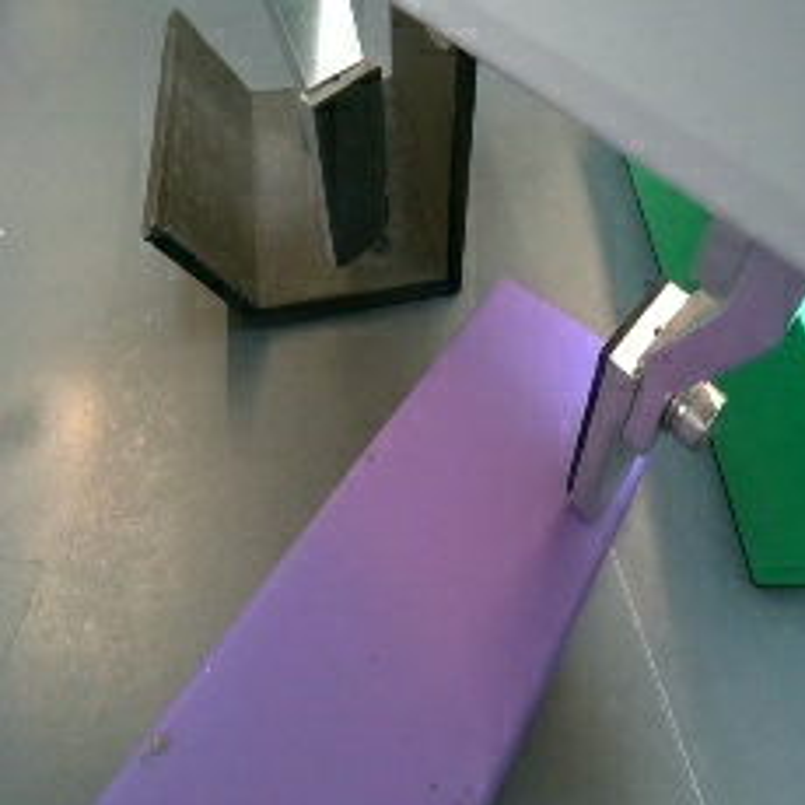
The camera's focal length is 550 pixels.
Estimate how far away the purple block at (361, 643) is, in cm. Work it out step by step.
Real size ~ 6.2 cm
Edges: (271, 574), (510, 757)
Size in pixels = sqrt((510 - 271)**2 + (757 - 574)**2) = 301 px
Distance from the camera = focal length * real size / size in pixels = 550 * 6.2 / 301 = 11.3 cm
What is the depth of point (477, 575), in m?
0.121
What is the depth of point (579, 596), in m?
0.121
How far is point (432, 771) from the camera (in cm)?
10.2
